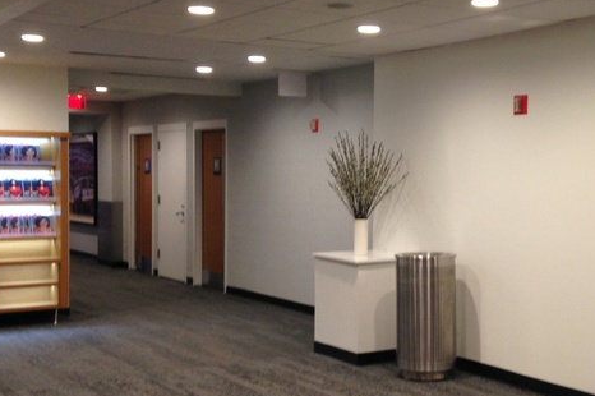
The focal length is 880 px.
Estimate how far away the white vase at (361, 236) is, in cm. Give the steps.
Edge pixels: (361, 218), (361, 258)
Real size: about 32.4 cm
Size in the image = 258 - 218 = 40 px
Distance from the camera = focal length * real size / size in the image = 880 * 32.4 / 40 = 712.8 cm
